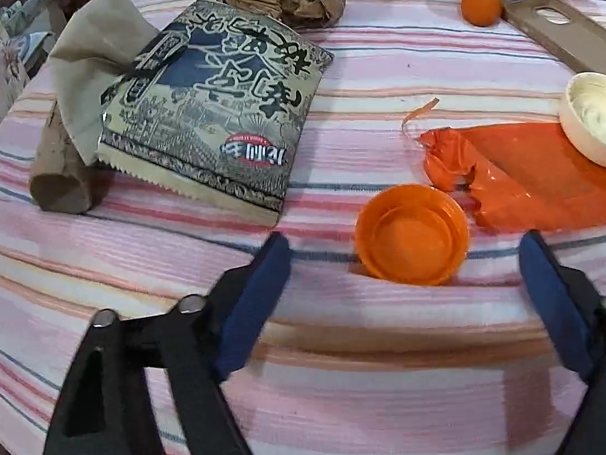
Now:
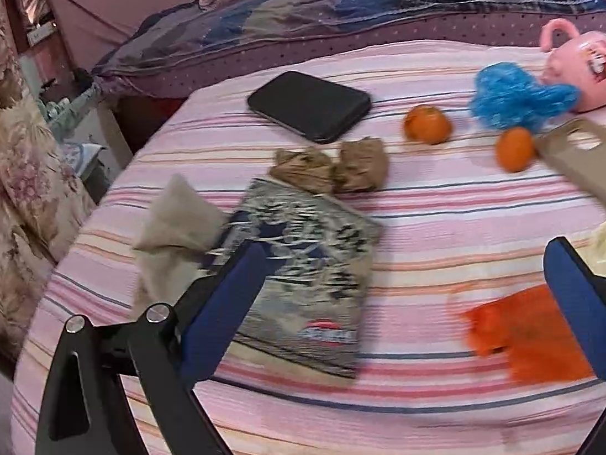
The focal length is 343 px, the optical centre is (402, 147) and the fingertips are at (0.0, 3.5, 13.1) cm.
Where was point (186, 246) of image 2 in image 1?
[110, 58]
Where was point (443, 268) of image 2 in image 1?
[397, 96]
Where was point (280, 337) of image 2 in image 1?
[196, 152]
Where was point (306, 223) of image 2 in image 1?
[245, 36]
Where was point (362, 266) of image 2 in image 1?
[303, 85]
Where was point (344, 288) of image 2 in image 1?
[280, 101]
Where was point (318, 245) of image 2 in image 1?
[256, 57]
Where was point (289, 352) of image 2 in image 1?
[204, 172]
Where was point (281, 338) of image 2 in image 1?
[197, 153]
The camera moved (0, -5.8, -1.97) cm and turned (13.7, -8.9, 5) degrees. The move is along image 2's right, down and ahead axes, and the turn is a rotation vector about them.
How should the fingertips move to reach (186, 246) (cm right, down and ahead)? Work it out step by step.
Same point in image 1: (110, 58)
Lens distortion: too large to triangulate
Depth ≈ 16.0 cm
Right of the camera ≈ -12.2 cm
Down from the camera ≈ 5.6 cm
From the fingertips = (right, down, depth) - fingertips = (-12.2, 5.6, 16.0) - (0.0, 3.5, 13.1) = (-12.2, 2.1, 2.9) cm
Would closing now pinch that exact spot? no
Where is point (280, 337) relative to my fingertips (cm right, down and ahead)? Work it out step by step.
Same point in image 1: (196, 152)
Lens distortion: too large to triangulate
Depth ≈ 14.4 cm
Right of the camera ≈ -6.1 cm
Down from the camera ≈ 9.5 cm
From the fingertips = (right, down, depth) - fingertips = (-6.1, 9.5, 14.4) - (0.0, 3.5, 13.1) = (-6.1, 6.0, 1.3) cm
Would closing now pinch that exact spot? no
